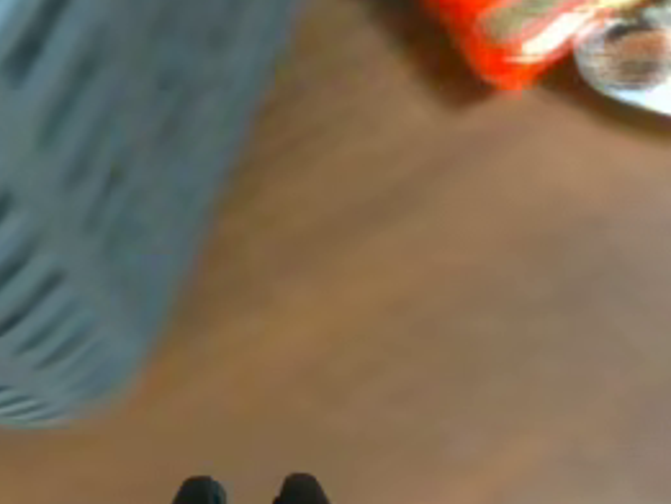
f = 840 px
> how far past pixel 8,117 is pixel 263,96, depth-wise
Say it as you would aloud.
twenty-seven centimetres
> In three-dimensional space, how far apart are pixel 8,117 and pixel 579,497? Say it as you would aloud.
twenty-eight centimetres
> How far does the camera sit from pixel 389,276? Say it as you would aloud.
thirty-seven centimetres
> Depth check: is pixel 124,83 in front of pixel 579,497 from the camera's point of view? (Y/N)
Y
